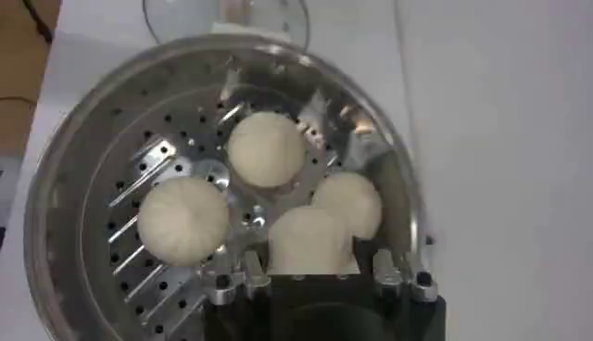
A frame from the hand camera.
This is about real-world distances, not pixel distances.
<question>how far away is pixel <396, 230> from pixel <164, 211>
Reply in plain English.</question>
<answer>roughly 8.2 inches</answer>
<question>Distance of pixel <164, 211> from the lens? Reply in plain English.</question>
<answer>Roughly 9.7 inches from the viewpoint.</answer>
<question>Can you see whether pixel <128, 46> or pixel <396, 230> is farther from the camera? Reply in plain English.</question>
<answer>pixel <128, 46></answer>
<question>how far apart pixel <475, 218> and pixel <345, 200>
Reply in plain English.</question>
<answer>roughly 11.1 inches</answer>
